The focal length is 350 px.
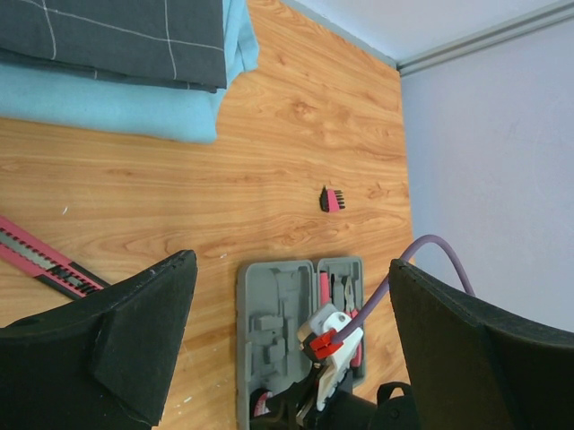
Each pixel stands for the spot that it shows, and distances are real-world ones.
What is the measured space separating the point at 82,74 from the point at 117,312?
0.848ft

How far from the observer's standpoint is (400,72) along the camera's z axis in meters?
0.833

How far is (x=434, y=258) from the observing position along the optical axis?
2.696 ft

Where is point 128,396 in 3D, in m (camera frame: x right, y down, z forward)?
(-0.044, 0.047, 0.092)

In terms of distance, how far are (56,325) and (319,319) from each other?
0.262 m

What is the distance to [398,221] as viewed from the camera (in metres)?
0.743

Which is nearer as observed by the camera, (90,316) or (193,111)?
(90,316)

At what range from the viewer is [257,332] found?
0.418 meters

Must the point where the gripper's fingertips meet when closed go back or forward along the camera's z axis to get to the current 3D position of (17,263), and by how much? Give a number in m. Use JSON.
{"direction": "forward", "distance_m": 0.104}

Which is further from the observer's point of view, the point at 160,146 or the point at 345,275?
the point at 345,275

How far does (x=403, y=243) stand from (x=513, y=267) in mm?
228

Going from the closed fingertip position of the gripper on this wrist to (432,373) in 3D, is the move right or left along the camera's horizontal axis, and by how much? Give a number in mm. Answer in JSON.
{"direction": "right", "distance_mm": 41}

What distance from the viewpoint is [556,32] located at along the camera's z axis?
0.649 meters

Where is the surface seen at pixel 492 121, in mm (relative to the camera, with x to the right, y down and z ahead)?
(419, -203, 726)

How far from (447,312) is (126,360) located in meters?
0.084

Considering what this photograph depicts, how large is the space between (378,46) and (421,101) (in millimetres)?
174

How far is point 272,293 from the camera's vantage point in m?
0.444

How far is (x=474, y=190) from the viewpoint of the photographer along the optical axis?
0.757 meters

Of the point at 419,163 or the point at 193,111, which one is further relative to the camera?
the point at 419,163

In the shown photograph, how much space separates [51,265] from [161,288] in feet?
0.691

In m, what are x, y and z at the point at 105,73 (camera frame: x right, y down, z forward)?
(-0.150, -0.116, 0.278)

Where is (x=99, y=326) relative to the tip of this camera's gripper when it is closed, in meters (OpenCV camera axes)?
(-0.043, 0.006, -0.072)

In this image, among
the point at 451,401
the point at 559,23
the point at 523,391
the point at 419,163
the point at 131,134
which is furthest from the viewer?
the point at 419,163

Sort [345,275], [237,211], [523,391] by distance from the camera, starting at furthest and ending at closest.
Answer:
[345,275]
[237,211]
[523,391]

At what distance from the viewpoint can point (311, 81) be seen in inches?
21.52

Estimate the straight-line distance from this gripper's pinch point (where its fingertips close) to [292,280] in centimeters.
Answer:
32.9

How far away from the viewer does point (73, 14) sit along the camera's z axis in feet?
0.829
